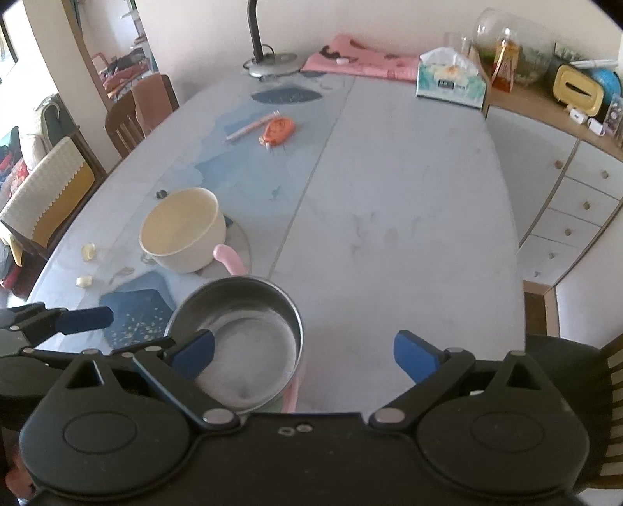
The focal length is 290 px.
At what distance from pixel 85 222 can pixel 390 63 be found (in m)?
0.882

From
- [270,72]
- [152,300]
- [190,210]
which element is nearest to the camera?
[152,300]

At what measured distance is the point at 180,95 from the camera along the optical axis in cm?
110.6

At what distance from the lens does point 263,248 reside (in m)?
0.362

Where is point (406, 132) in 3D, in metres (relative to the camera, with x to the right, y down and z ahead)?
(0.186, -0.245, 0.473)

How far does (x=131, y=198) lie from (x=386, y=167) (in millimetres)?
461

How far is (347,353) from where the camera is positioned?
27.7cm

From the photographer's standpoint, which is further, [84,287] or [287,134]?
[287,134]

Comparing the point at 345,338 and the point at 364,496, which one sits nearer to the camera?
the point at 364,496

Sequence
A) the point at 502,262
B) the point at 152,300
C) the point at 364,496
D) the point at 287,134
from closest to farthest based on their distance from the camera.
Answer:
the point at 364,496, the point at 502,262, the point at 152,300, the point at 287,134

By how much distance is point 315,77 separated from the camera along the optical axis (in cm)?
66.9

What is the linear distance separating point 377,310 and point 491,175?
1.036 ft

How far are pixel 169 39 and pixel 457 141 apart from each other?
3.927ft

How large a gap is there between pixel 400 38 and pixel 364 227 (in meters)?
0.797

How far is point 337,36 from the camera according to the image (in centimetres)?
74.3

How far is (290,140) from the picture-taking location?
1.611 feet

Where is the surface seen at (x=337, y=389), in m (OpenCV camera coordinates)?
(0.030, 0.119, 0.258)

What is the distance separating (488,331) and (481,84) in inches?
21.23

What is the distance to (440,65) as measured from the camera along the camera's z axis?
0.481 meters

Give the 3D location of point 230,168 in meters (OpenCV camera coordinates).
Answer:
(-0.129, -0.165, 0.467)

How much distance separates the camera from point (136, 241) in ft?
1.321

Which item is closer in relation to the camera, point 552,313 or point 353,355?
point 353,355

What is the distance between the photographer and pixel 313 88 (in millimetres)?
623
